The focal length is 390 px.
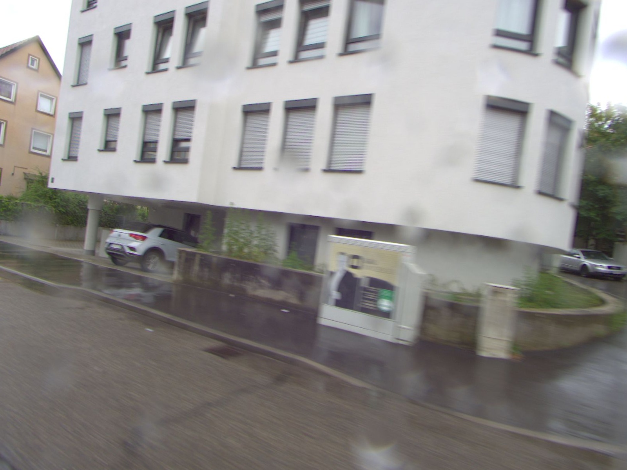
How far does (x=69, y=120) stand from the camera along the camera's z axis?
49.6 ft

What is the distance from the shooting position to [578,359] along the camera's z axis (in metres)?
5.99

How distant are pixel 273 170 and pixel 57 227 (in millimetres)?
18211

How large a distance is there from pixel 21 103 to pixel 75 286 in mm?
25586

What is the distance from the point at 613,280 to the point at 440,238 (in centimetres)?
1584

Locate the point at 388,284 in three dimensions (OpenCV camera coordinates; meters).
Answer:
(1.24, 0.79, 6.40)

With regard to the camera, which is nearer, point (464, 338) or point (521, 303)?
point (464, 338)

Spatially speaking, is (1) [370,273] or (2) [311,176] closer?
(1) [370,273]

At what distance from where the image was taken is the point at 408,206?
8.59m

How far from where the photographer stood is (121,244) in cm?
1167

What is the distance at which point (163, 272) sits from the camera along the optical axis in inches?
535

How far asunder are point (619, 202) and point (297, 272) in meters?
21.7

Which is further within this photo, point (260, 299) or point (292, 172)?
point (292, 172)

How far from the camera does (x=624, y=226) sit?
21614 millimetres

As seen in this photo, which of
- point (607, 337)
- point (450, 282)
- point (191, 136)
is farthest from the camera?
point (191, 136)

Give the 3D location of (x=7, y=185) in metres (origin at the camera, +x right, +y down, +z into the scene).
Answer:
(-20.86, -3.21, 26.12)

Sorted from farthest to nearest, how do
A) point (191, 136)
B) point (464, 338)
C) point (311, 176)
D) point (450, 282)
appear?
1. point (191, 136)
2. point (311, 176)
3. point (450, 282)
4. point (464, 338)

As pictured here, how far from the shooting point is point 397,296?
6.30 m

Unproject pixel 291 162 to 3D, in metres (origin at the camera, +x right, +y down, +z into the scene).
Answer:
(-0.58, -1.86, 10.33)

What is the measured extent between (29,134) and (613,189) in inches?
1458

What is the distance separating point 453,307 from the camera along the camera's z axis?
20.9ft

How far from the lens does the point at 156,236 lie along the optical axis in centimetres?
1216

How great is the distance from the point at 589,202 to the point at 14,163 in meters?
36.3
